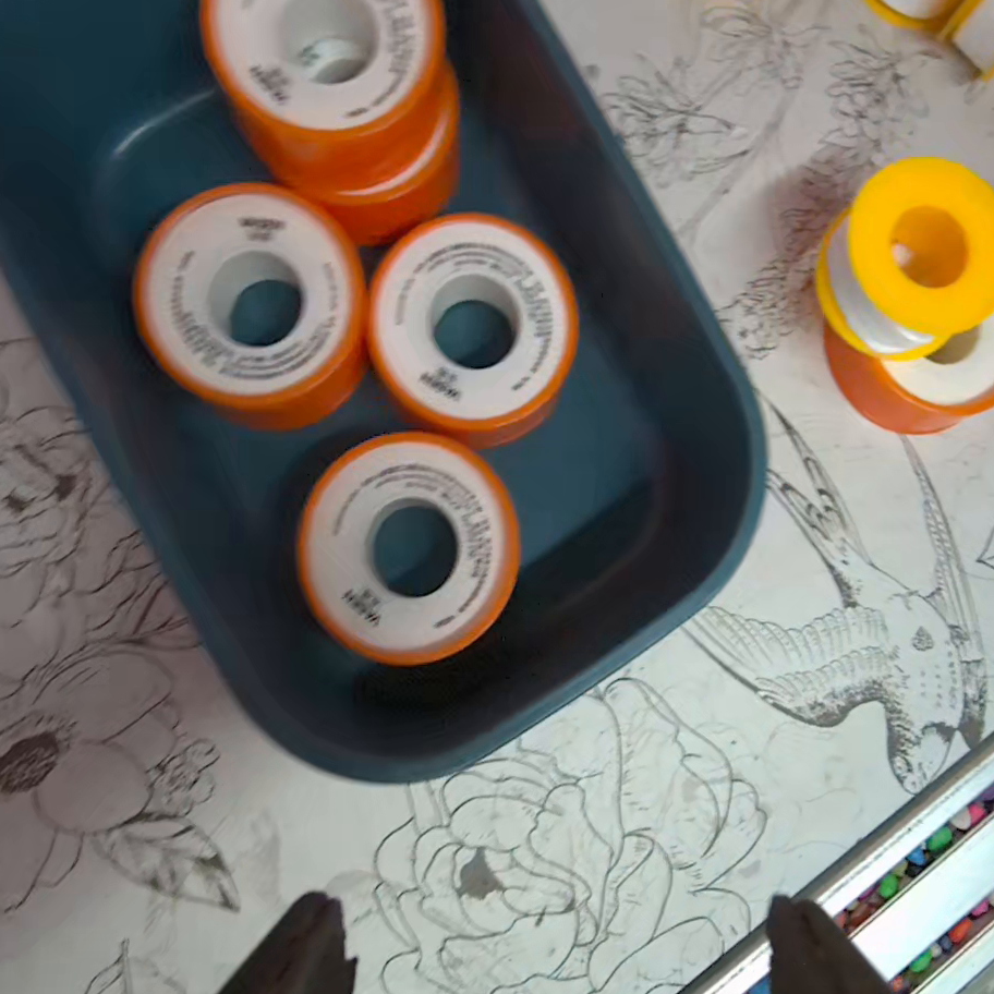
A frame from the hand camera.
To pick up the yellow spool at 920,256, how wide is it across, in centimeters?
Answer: 5.6 cm
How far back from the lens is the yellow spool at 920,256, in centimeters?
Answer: 25.7 cm
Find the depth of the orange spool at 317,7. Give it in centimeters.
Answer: 22.7 cm
